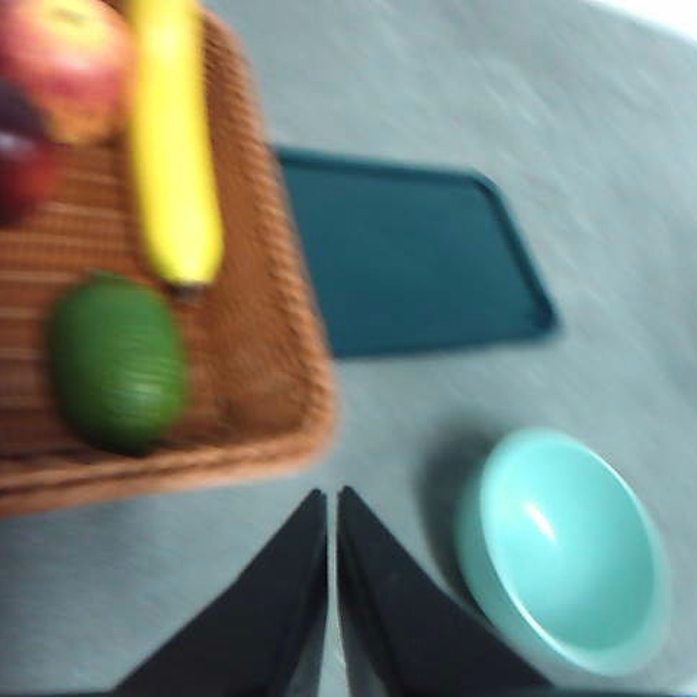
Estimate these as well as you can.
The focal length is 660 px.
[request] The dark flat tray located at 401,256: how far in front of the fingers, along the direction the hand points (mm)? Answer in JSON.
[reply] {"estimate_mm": 363}
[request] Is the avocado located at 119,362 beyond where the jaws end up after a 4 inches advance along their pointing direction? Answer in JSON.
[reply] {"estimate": true}
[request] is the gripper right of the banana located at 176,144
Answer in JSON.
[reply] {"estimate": true}
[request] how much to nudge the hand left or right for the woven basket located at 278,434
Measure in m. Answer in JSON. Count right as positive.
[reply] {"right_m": -0.026}
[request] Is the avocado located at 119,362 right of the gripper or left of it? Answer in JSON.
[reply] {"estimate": "left"}
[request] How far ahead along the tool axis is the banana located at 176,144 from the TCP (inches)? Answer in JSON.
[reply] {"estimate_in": 10.4}
